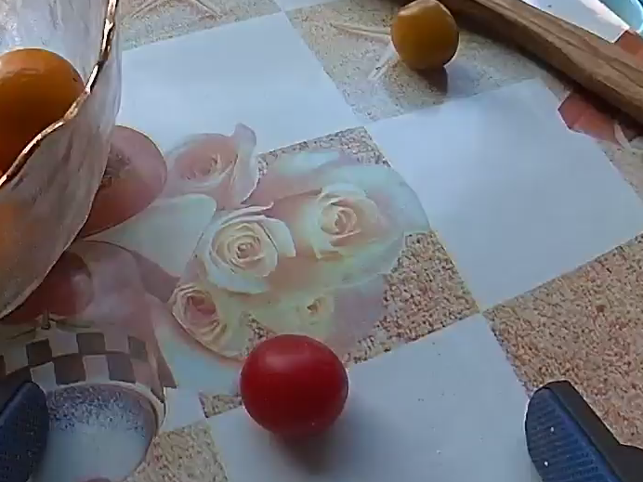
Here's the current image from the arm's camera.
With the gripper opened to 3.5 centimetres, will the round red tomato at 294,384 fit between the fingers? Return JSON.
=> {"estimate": true}
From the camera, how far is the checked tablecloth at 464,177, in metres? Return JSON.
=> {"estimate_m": 0.150}
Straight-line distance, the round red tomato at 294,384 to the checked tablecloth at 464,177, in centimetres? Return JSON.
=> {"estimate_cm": 8.0}
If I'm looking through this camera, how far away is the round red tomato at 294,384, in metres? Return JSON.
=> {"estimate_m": 0.101}
